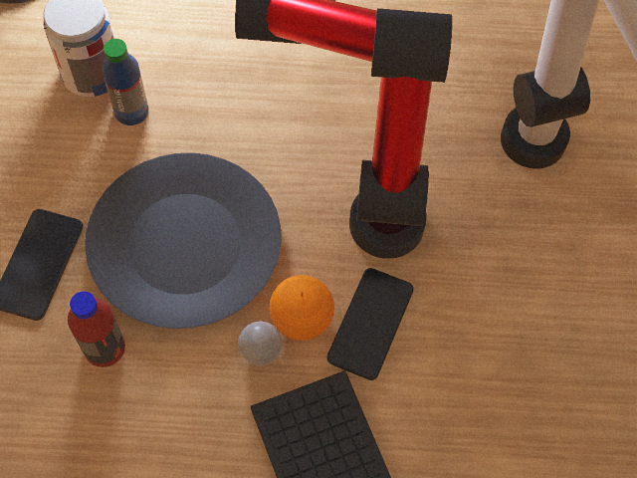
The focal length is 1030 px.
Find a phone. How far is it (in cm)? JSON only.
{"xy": [38, 264], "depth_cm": 137.8}
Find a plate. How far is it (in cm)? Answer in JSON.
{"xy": [183, 240], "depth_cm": 140.3}
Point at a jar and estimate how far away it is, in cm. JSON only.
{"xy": [79, 43], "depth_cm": 139.2}
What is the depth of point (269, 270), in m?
1.366
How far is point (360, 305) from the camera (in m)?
1.361
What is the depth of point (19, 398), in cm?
130.5
